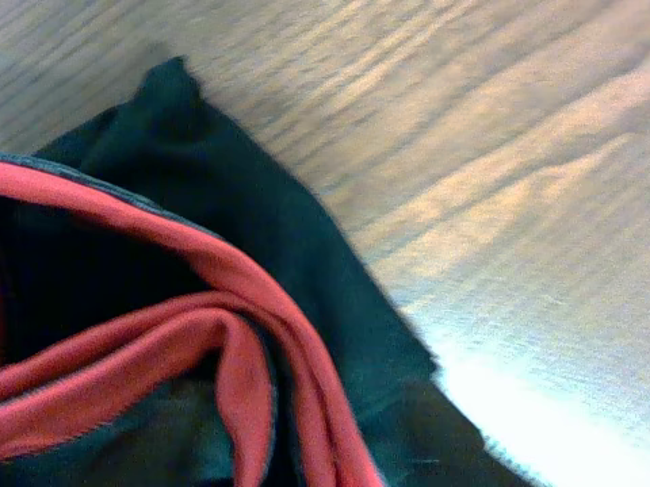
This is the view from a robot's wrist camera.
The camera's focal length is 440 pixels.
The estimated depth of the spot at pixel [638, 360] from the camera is 174 millimetres.
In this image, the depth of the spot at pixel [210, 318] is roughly 99 millimetres.
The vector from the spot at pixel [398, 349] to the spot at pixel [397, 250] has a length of 37 millimetres.
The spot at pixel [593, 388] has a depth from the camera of 172 millimetres.
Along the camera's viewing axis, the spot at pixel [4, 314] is 133 millimetres out.
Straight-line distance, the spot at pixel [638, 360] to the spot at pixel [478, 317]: 64 millimetres.
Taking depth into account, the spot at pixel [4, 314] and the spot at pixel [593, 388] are 210 millimetres apart.
